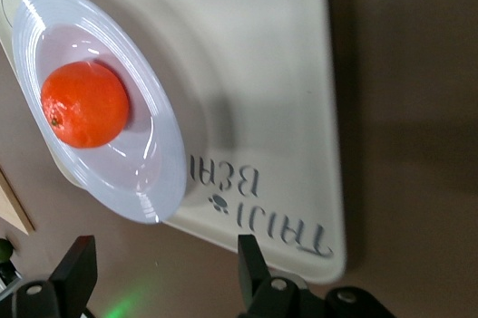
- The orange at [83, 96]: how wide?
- About 69 millimeters
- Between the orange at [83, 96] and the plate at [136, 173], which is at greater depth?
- The plate
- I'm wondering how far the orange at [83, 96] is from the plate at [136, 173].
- About 97 millimeters
